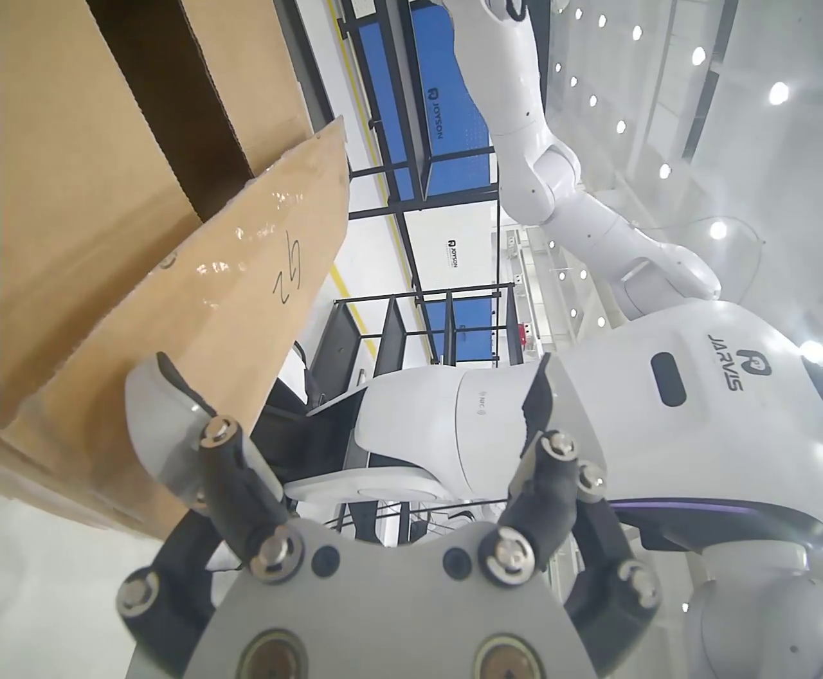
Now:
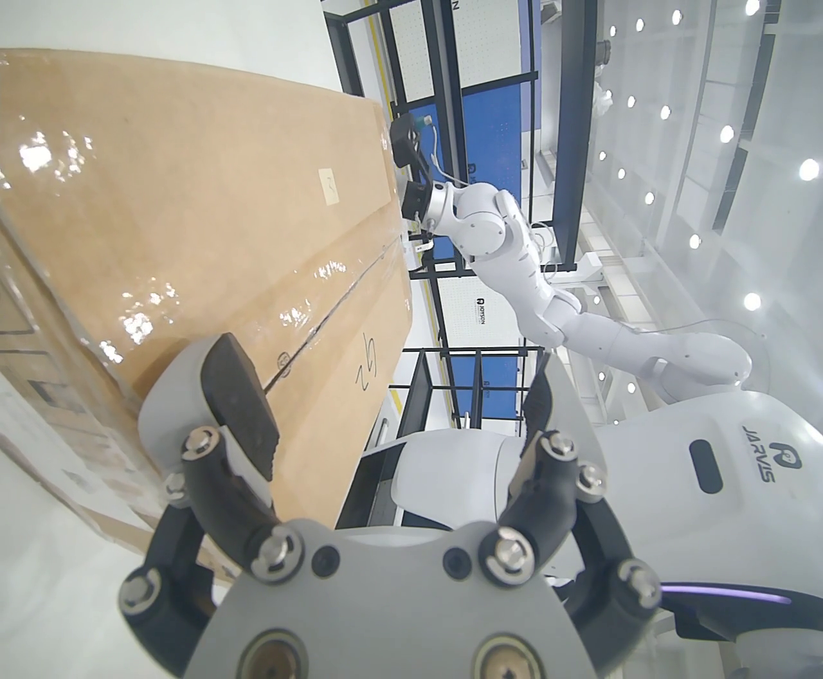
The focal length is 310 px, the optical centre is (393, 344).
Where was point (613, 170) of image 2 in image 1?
[585, 97]
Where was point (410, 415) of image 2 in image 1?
[384, 362]
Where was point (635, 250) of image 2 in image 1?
[606, 183]
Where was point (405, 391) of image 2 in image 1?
[378, 339]
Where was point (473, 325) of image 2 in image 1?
[446, 269]
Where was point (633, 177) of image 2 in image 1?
[605, 104]
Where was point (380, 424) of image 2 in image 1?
[357, 374]
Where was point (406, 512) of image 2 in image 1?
[372, 454]
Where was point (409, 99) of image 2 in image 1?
[358, 15]
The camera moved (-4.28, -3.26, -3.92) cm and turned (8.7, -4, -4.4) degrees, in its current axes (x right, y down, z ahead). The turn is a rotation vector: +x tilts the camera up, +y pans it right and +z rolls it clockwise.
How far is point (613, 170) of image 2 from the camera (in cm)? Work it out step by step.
In image 1: (585, 97)
Lens distortion: too large to triangulate
Estimated depth ≈ 469.9 cm
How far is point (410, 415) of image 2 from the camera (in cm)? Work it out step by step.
In image 1: (384, 362)
Lens distortion: small
Without the rotation = (384, 362) rotated by (-8.7, 4, 4.4) degrees = (402, 410)
Parallax in x = 402 − 410 = -8 px, too small to triangulate
Estimated depth ≈ 163.9 cm
